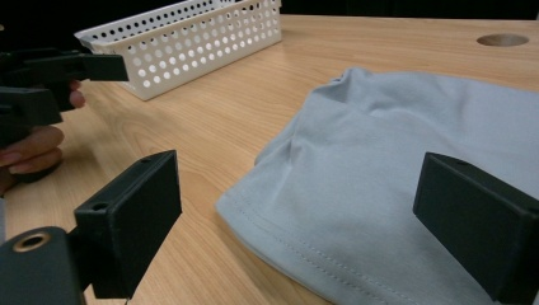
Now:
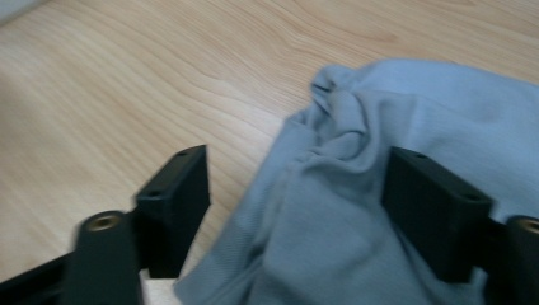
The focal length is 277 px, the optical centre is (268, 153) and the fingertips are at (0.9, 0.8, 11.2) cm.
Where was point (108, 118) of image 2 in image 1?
[217, 121]
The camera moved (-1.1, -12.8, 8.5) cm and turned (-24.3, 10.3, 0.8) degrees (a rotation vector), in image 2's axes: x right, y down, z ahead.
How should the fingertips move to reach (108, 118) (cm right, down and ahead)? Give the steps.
Same point in image 1: (217, 121)
Lens distortion: small
With the camera's turn undone = (217, 121) rotated by (24.3, -10.3, -0.8) degrees = (148, -18)
Disparity in y = -18 − 118 = -136 px
Pixels from centre = -18 − 153 = -171 px
Depth = (focal length × move down − pixels from centre × move ahead) ÷ disparity = (277 × (-12.8) − (-171) × 8.5) ÷ (-136) = (-3545.6 − (-1453.5)) ÷ (-136) = -2092.1 ÷ (-136) = 15.4 cm
Right of the camera = (x − centre x) × depth ÷ focal length = (108 − 268) × 15.4 ÷ 277 = -8.9 cm
Down from the camera = (y − centre y) × depth ÷ focal length = (118 − 153) × 15.4 ÷ 277 = -1.9 cm
Offset = (right, down, depth) − fingertips = (-8.9, -1.9, 15.4) − (0.9, 0.8, 11.2) = (-9.8, -2.7, 4.2) cm
Between the fingers? no
